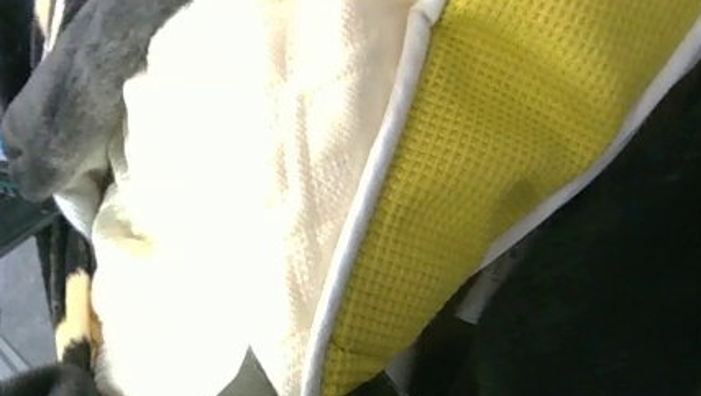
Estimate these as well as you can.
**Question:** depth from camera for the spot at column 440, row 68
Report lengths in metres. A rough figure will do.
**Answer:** 0.10

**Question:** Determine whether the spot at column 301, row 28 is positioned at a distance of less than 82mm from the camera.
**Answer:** No.

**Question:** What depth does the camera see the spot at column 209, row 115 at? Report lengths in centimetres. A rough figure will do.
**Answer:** 12

